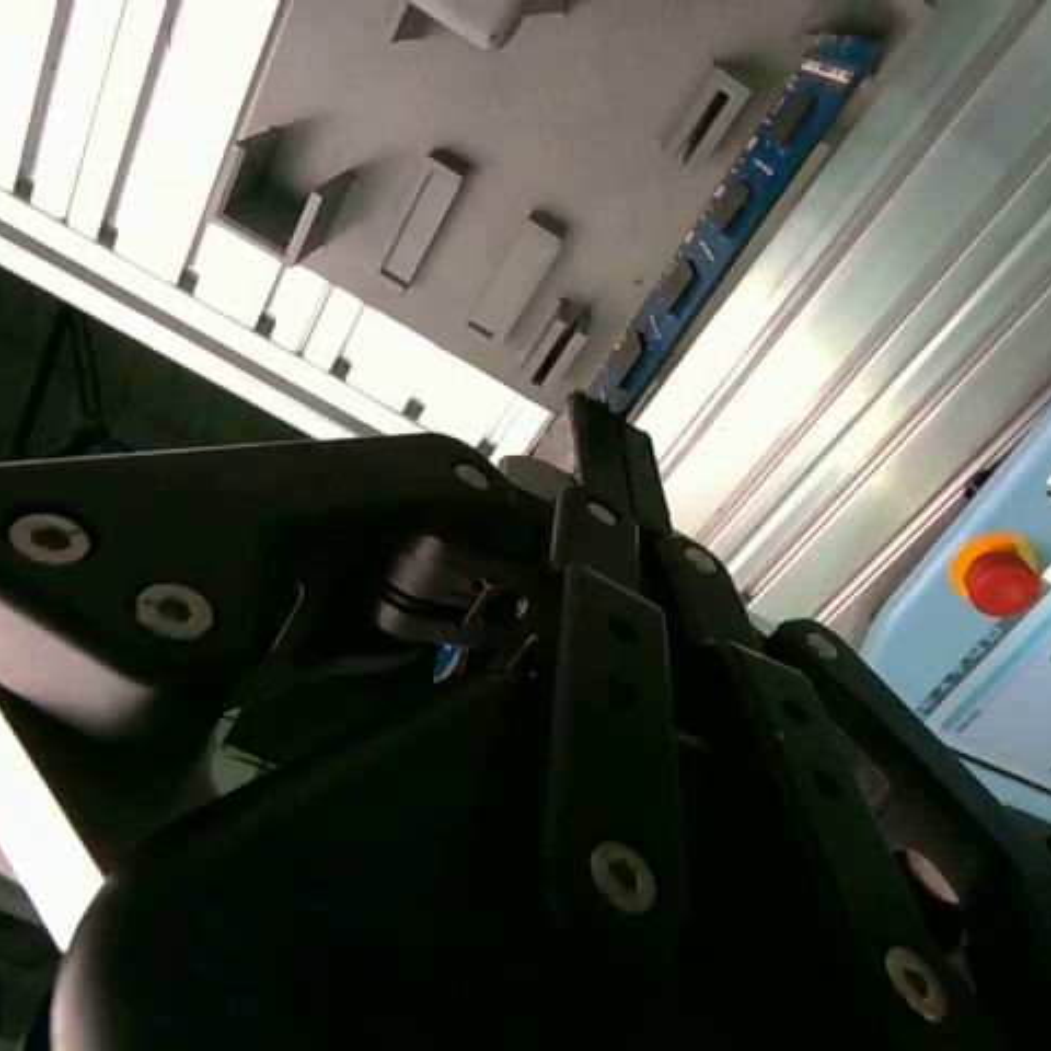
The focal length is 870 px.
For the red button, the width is 3.1 cm.
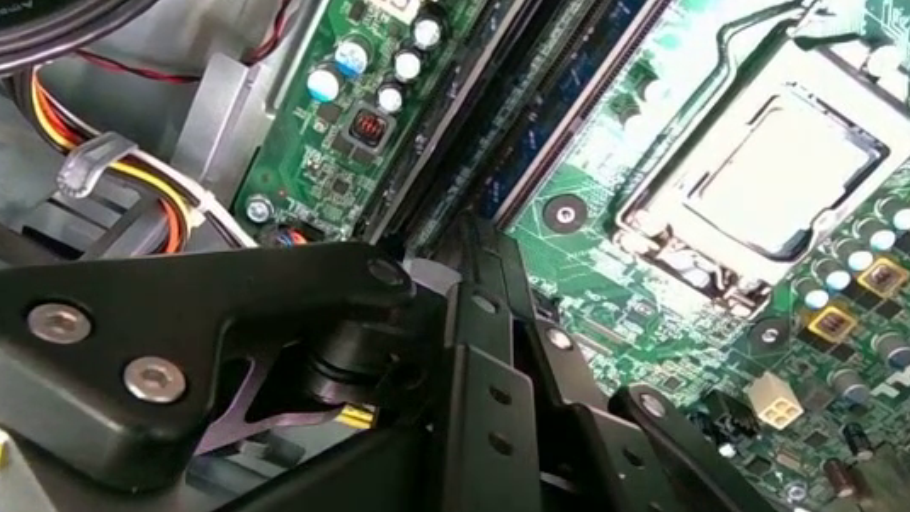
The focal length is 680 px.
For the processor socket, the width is 6.6 cm.
